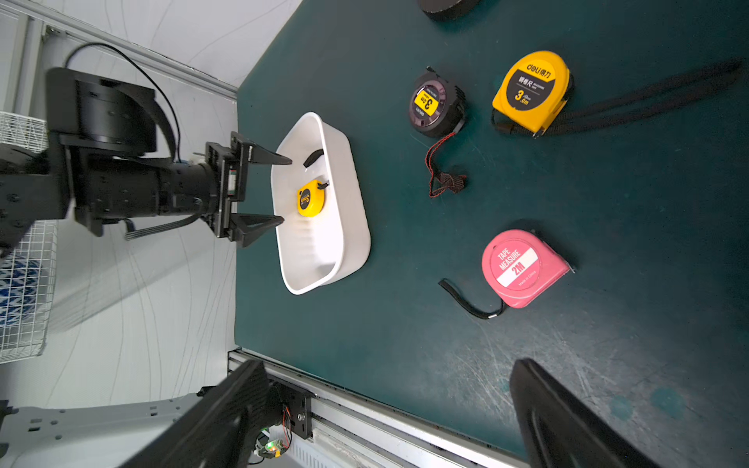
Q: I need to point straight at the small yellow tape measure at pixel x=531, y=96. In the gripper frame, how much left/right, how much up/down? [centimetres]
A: right: 13.0 cm; up: 8.2 cm
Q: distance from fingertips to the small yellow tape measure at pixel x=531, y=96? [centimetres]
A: 24.7 cm
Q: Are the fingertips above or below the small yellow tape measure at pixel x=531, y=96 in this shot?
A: below
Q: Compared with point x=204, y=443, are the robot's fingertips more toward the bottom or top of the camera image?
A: top
